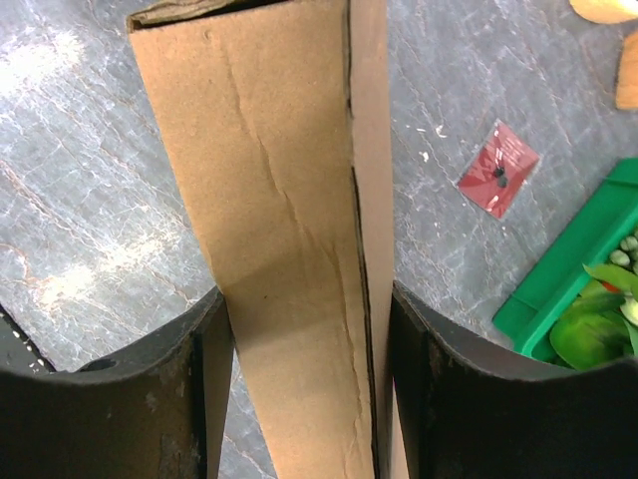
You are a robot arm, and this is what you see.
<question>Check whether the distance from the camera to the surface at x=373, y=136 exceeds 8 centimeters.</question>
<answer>Yes</answer>
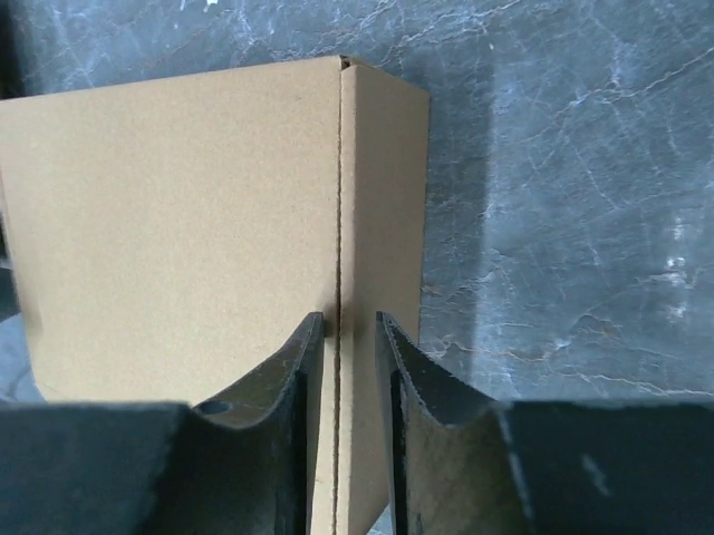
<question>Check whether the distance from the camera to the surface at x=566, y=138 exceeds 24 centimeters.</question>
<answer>No</answer>
